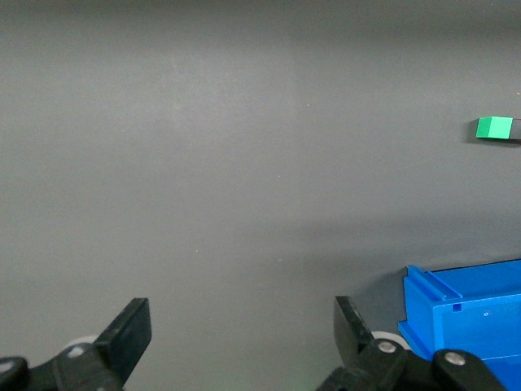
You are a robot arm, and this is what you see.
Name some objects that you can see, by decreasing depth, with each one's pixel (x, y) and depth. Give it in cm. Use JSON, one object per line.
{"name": "blue plastic bin", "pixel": [476, 310], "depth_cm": 60.9}
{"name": "green and black block", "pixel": [491, 127], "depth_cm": 53.0}

